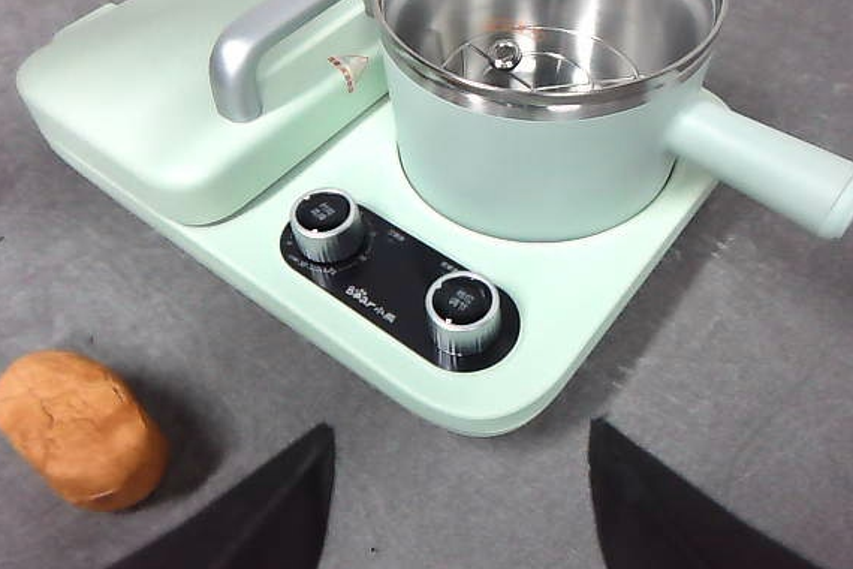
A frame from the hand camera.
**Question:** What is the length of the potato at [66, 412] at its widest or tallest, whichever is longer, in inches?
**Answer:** It's 4 inches long.

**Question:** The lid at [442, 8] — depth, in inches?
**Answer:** Approximately 13 inches.

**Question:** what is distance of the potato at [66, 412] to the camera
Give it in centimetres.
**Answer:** I'd estimate 30 centimetres.

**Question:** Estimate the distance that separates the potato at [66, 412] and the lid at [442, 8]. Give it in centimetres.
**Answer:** About 26 centimetres apart.

